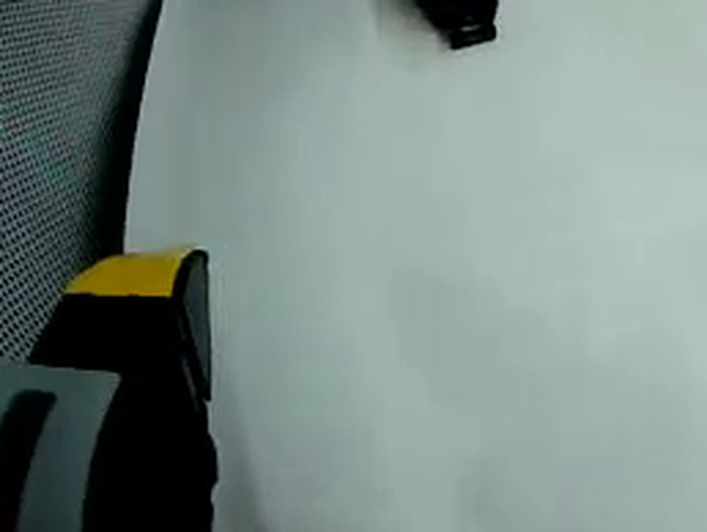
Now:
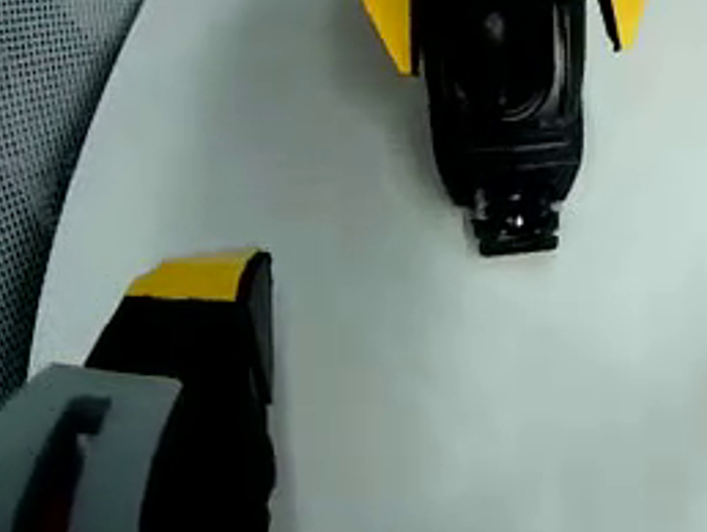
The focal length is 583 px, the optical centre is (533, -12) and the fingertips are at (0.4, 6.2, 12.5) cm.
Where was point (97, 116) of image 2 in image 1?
[153, 47]
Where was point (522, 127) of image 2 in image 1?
out of view
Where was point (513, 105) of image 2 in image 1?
out of view
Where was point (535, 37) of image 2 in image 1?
out of view
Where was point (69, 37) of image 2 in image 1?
out of view
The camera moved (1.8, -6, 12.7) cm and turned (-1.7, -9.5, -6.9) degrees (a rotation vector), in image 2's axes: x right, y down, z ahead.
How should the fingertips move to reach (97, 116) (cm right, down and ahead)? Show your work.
In image 1: (153, 47)
Lens distortion: too large to triangulate
Depth by eye ≈ 19.8 cm
Right of the camera ≈ -19.1 cm
Down from the camera ≈ 5.6 cm
From the fingertips = (right, down, depth) − fingertips = (-19.1, 5.6, 19.8) − (0.4, 6.2, 12.5) = (-19.5, -0.6, 7.3) cm
Between the fingers? no
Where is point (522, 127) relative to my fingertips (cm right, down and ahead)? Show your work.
In image 1: out of view, so can't triangulate
Depth by eye ≈ 15.3 cm
Right of the camera = (x − centre x) × depth / focal length = (522 − 533) × 15.3 / 583 = -0.3 cm
Down from the camera = (y − centre y) × depth / focal length = (127 − (-12)) × 15.3 / 583 = 3.6 cm
From the fingertips = (right, down, depth) − fingertips = (-0.3, 3.6, 15.3) − (0.4, 6.2, 12.5) = (-0.7, -2.6, 2.8) cm
Between the fingers? no
